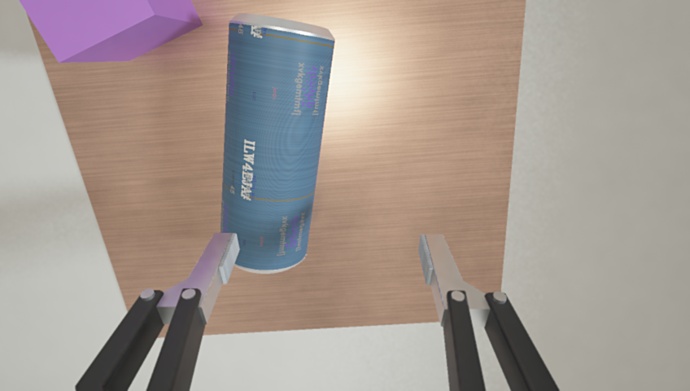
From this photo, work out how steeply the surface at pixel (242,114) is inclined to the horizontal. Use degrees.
28

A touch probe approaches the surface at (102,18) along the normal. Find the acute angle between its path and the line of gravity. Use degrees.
0

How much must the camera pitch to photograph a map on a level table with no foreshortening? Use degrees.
21

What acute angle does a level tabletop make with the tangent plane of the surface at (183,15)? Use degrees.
90

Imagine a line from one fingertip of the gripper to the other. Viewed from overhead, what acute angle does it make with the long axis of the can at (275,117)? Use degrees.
81

